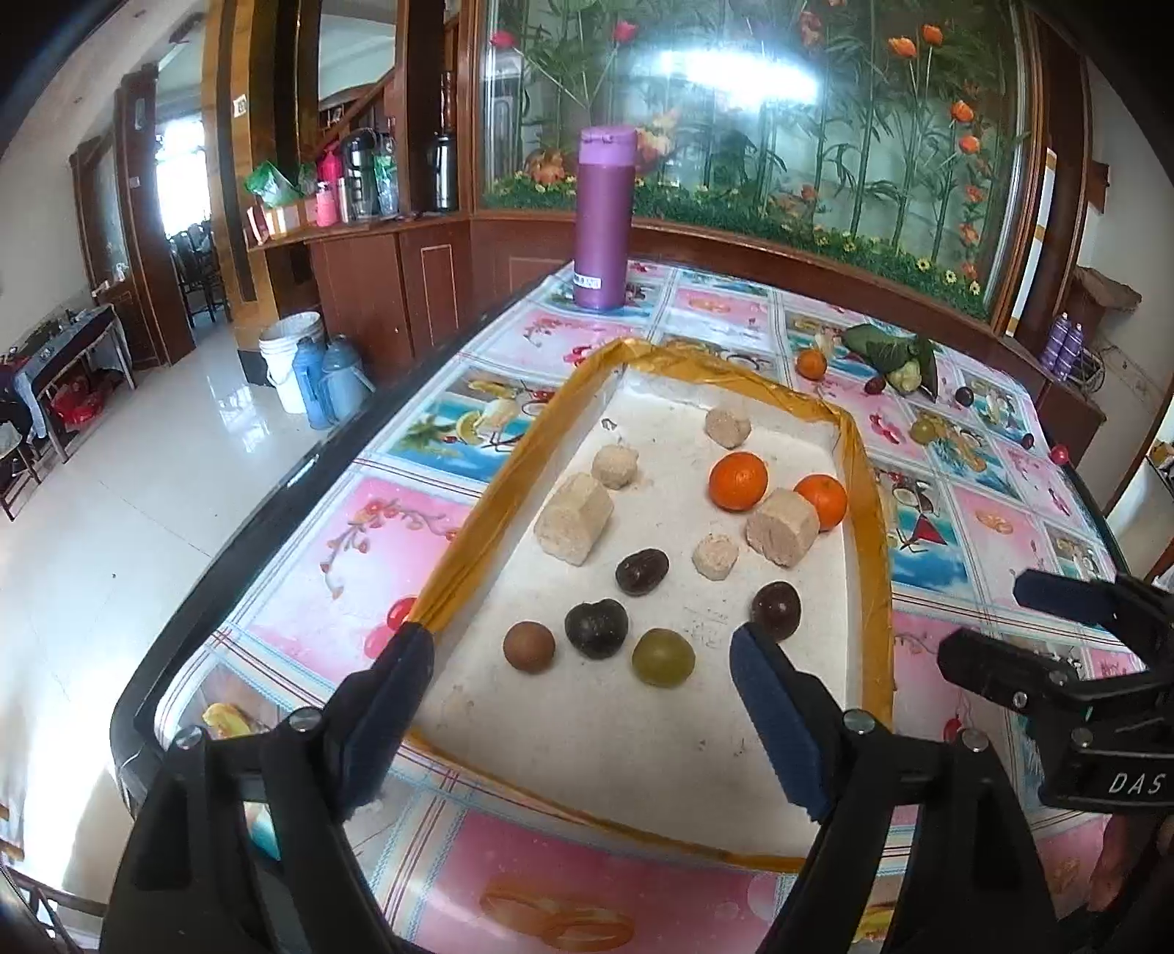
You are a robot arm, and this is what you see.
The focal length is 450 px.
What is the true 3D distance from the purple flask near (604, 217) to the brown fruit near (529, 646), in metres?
Roughly 0.441 metres.
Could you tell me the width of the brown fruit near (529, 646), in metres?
Roughly 0.021 metres.
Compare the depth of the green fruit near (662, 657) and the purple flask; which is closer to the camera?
The green fruit.
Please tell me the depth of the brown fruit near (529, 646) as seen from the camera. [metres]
Roughly 0.172 metres.
